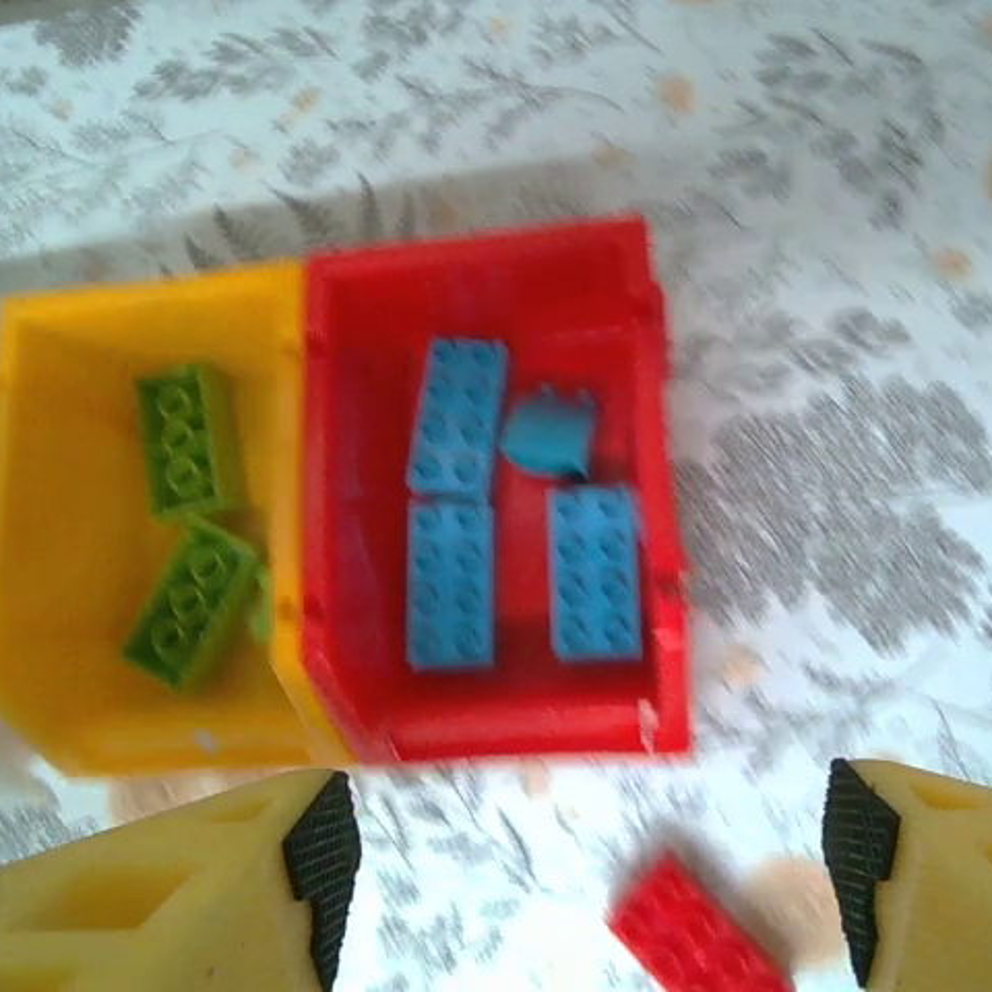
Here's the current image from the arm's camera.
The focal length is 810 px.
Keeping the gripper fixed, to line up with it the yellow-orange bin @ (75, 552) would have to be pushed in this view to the right.
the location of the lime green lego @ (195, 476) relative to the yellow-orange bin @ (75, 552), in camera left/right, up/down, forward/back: 4 centimeters to the right, 3 centimeters up and 2 centimeters forward
